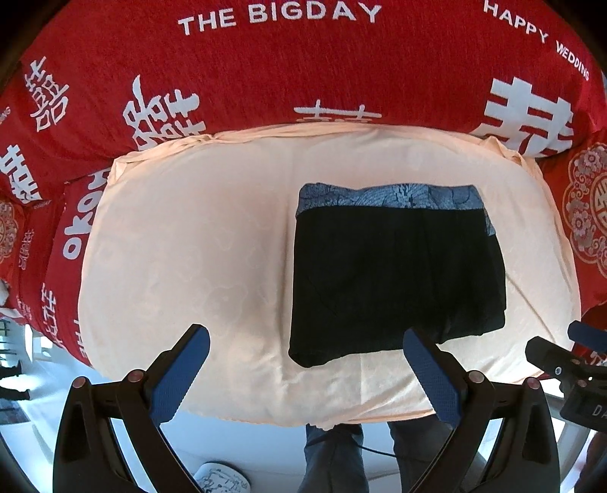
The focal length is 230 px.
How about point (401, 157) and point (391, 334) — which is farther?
point (401, 157)

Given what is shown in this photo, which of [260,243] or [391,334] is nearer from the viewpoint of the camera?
[391,334]

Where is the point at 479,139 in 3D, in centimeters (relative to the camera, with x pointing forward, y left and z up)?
(36.2, -39.3, 26.7)

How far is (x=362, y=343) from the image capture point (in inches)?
9.81

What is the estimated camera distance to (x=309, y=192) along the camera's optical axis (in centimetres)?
29.3

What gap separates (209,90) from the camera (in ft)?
1.017

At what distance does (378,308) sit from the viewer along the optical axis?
0.829 feet

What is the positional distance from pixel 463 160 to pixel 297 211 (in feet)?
1.221

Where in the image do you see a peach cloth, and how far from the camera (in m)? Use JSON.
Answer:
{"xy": [197, 243], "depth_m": 0.367}

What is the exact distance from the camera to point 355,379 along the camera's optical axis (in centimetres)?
29.8

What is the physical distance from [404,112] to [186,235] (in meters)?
0.455

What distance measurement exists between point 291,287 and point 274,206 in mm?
139

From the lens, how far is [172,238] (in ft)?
1.204

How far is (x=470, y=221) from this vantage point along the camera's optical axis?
0.849 ft

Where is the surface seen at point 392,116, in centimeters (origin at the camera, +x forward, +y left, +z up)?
(35.6, -16.3, 26.6)

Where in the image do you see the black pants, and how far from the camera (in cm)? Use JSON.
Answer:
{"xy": [395, 277], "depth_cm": 25.9}

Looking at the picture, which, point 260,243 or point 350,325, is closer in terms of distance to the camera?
point 350,325

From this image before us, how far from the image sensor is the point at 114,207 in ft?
1.297

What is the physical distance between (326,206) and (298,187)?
13.3 cm
